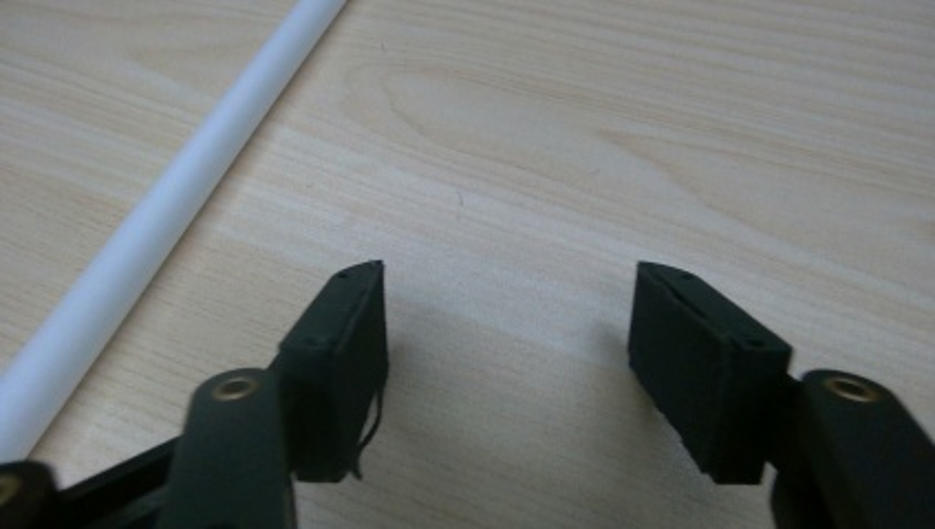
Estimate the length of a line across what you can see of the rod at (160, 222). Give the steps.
True size ≈ 1.4 cm
Endpoints: (136, 205), (179, 236)
Apparent size = √((179 - 136)² + (236 - 205)²) = 53 px
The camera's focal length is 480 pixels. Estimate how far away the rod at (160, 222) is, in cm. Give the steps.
Depth = focal length × true size / apparent size = 480 × 1.4 / 53 = 12.7 cm
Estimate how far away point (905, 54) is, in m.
0.159
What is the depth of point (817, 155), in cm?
13.8
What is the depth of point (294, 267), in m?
0.122
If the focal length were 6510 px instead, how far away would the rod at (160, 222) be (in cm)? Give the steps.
Depth = focal length × true size / apparent size = 6510 × 1.4 / 53 = 172.0 cm
